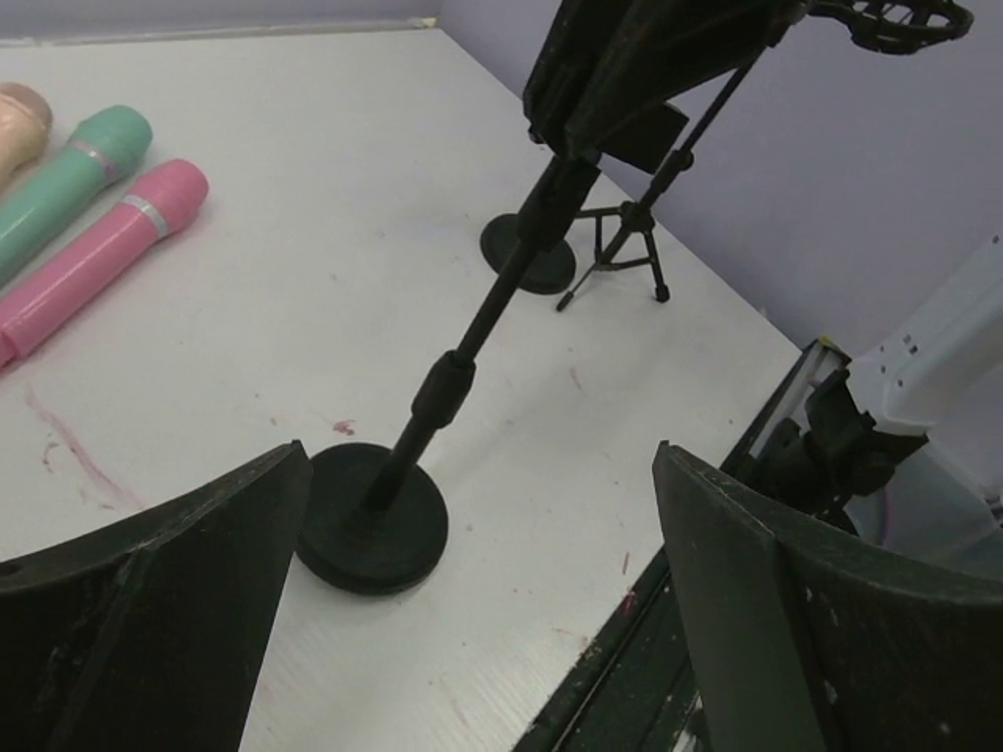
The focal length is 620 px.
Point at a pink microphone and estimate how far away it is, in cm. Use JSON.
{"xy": [165, 196], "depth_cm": 46.0}
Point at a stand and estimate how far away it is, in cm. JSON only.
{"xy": [373, 533], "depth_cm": 39.3}
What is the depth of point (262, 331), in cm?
47.3
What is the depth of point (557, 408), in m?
0.555
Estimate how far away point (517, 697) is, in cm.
39.0
